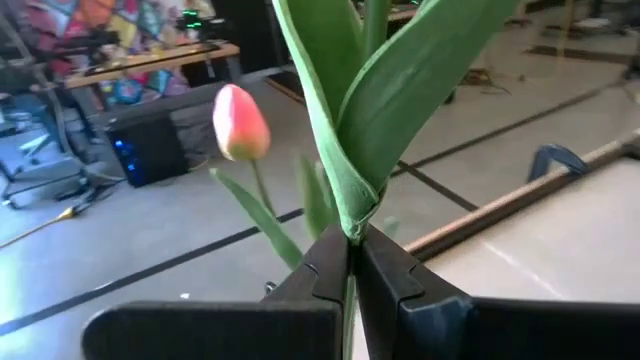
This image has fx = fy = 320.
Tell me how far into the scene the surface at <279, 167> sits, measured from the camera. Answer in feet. approximately 8.6 ft
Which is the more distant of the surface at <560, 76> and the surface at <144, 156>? the surface at <560, 76>
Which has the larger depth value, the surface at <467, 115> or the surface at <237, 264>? the surface at <467, 115>
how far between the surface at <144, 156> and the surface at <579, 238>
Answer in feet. approximately 9.0 ft
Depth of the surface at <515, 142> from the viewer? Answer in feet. approximately 8.0 ft
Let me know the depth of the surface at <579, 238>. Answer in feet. approximately 1.6 ft
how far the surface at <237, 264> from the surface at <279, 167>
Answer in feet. approximately 3.4 ft
